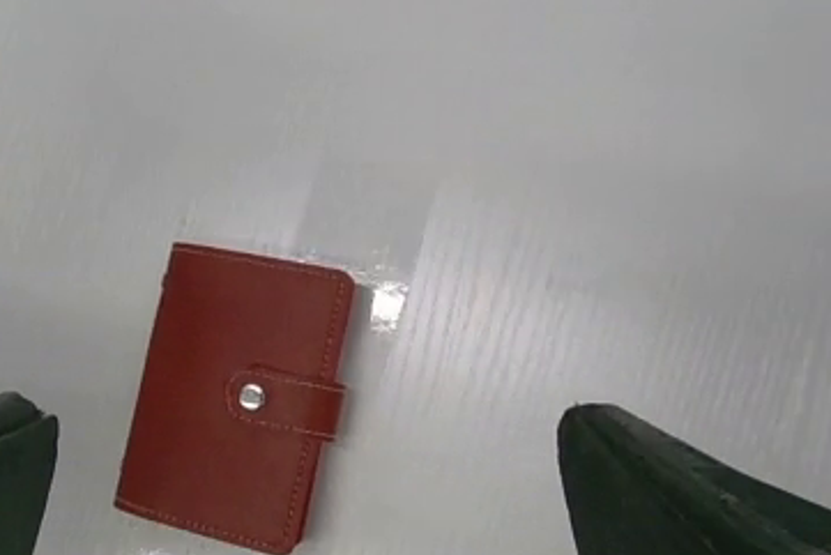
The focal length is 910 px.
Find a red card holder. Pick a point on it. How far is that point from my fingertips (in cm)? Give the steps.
Where the fingertips would meet: pixel (304, 421), depth ≈ 14.9 cm
Red card holder: pixel (240, 401), depth ≈ 32.5 cm
Forward = object depth - fingertip depth = 32.5 - 14.9 = 17.6 cm
Right of the fingertips ≈ -2.6 cm
Down from the fingertips ≈ 1.5 cm
Total distance = sqrt(forward^2 + right^2 + down^2) = sqrt(17.6^2 + (-2.6)^2 + 1.5^2) = 17.9 cm
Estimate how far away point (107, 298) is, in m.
0.364
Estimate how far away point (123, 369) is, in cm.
35.8
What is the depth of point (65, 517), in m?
0.357
